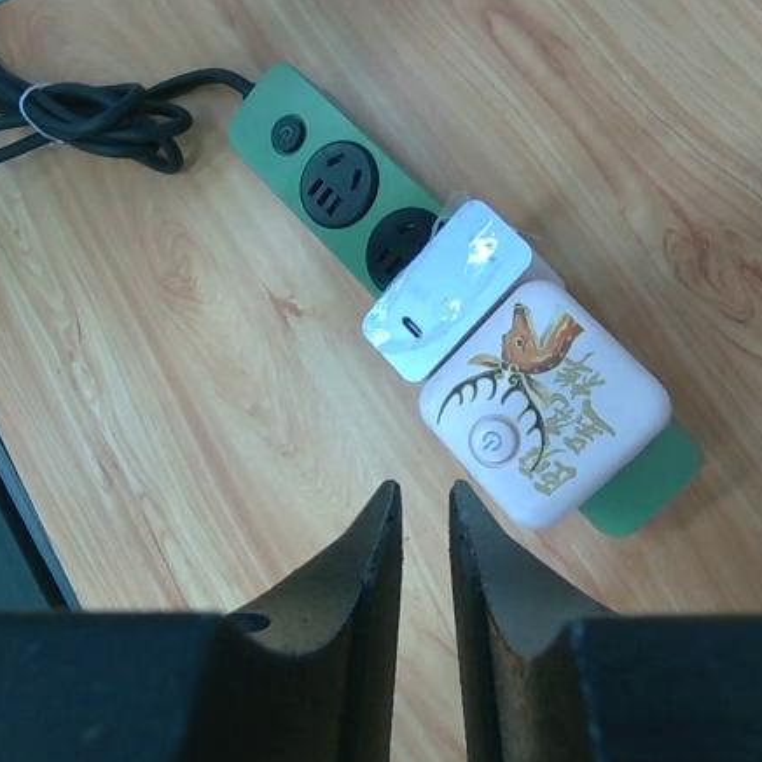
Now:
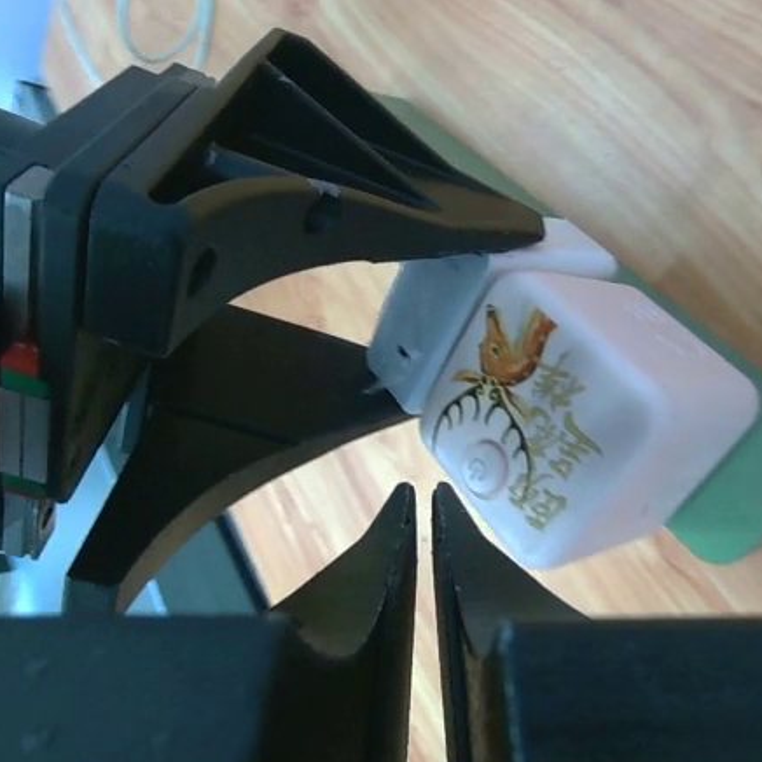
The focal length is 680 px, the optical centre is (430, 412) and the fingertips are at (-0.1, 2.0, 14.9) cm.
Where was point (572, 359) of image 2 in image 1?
[596, 358]
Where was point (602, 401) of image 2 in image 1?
[620, 393]
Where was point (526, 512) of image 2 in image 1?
[535, 480]
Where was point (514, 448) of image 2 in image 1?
[530, 426]
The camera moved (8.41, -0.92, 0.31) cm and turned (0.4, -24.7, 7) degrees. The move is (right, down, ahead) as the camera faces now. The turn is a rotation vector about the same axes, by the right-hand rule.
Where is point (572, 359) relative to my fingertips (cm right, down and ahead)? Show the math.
Match in image 1: (596, 358)
Lens distortion: small
Without the rotation = (596, 358) rotated by (-0.4, 24.7, -7) degrees = (957, 305)
Shift in x = 957 - 572 = 385 px
Pixels from centre = 957 - 430 = 527 px
Depth = (focal length * move right - pixels from centre * move ahead) / shift = (680 * 8.41 - 527 * 0.31) / 385 = (5718.8 - 163.37) / 385 = 5555.43 / 385 = 14.4 cm
Right of the camera = (x - centre x) * depth / focal length = (572 - 430) * 14.4 / 680 = 3.0 cm
Down from the camera = (y - centre y) * depth / focal length = (359 - 412) * 14.4 / 680 = -1.1 cm
From the fingertips = (right, down, depth) - fingertips = (3.0, -1.1, 14.4) - (-0.1, 2.0, 14.9) = (3.1, -3.1, -0.5) cm
Would the fingertips close on that exact spot? no
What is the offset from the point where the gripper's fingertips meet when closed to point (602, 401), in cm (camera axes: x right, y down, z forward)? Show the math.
Match in image 1: (620, 393)
Lens distortion: small
Without the rotation = (620, 393) rotated by (-0.4, 24.7, -7) degrees = (1001, 343)
Shift in x = 1001 - 602 = 399 px
Pixels from centre = 1001 - 430 = 571 px
Depth = (focal length * move right - pixels from centre * move ahead) / shift = (680 * 8.41 - 571 * 0.31) / 399 = (5718.8 - 177.01) / 399 = 5541.79 / 399 = 13.9 cm
Right of the camera = (x - centre x) * depth / focal length = (602 - 430) * 13.9 / 680 = 3.5 cm
Down from the camera = (y - centre y) * depth / focal length = (401 - 412) * 13.9 / 680 = -0.2 cm
From the fingertips = (right, down, depth) - fingertips = (3.5, -0.2, 13.9) - (-0.1, 2.0, 14.9) = (3.6, -2.2, -1.0) cm
Would the fingertips close on that exact spot? no
